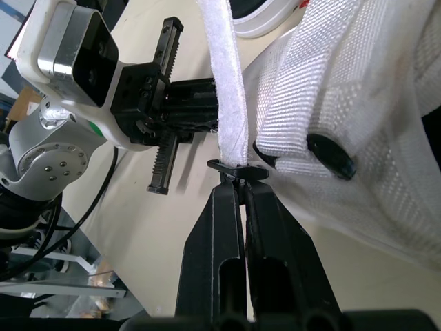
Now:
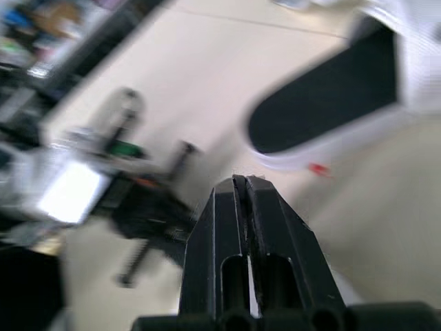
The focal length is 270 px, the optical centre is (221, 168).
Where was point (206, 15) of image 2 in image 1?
[151, 0]
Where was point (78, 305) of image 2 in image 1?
[131, 265]
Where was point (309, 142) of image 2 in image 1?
out of view
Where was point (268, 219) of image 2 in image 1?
on the gripper
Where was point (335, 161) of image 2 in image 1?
out of view
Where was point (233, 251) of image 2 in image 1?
on the gripper
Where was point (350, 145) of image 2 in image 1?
out of view
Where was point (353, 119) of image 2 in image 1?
out of view
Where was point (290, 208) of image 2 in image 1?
on the gripper
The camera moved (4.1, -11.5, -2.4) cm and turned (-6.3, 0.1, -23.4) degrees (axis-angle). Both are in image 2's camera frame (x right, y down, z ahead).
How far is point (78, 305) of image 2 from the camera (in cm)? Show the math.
Same point in image 1: (131, 265)
Lens distortion: small
Corrected for the turn = (131, 265) rotated by (6.3, -0.1, 23.4) degrees = (108, 191)
Shift in y = 191 - 305 = -114 px
Pixels from centre = 191 - 168 = 23 px
Depth = (focal length × move down - pixels from centre × move ahead) / shift = (270 × (-11.5) - 23 × (-2.4)) / (-114) = (-3105 - (-55.2)) / (-114) = -3049.8 / (-114) = 26.8 cm
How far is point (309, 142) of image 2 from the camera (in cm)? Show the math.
Same point in image 1: out of view, so can't triangulate
Estimated depth ≈ 19.8 cm
